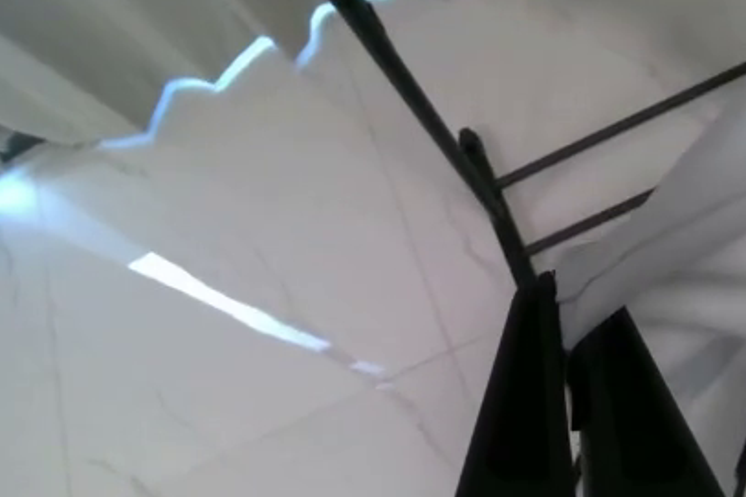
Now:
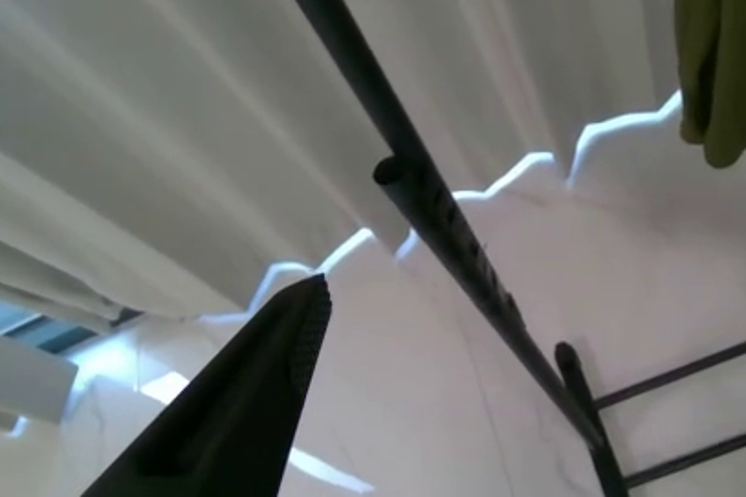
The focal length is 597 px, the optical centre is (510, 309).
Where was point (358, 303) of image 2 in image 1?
[263, 118]
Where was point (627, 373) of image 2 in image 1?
[530, 150]
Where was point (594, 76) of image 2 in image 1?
out of view
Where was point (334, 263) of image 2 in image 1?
[234, 76]
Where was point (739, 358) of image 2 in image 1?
[635, 129]
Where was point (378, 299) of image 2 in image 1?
[283, 108]
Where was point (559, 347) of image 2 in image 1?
[463, 132]
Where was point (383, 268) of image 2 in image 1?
[286, 78]
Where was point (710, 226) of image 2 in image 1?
[610, 6]
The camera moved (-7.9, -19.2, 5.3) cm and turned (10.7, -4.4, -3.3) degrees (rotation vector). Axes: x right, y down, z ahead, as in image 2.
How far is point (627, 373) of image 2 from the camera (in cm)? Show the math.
Same point in image 1: (530, 150)
Lens distortion: small
Corrected for the turn = (530, 150) rotated by (-10.7, 4.4, 3.3) degrees = (581, 267)
Parallax in y = 267 - 373 = -106 px
Pixels from centre = 267 - 309 = -42 px
Depth = (focal length · move down - pixels from centre · move ahead) / parallax = (597 · (-19.2) - (-42) · 5.3) / (-106) = (-11462.4 - (-222.6)) / (-106) = -11239.8 / (-106) = 106.0 cm
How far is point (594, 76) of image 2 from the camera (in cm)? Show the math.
Same point in image 1: out of view, so can't triangulate
Depth ≈ 121.3 cm
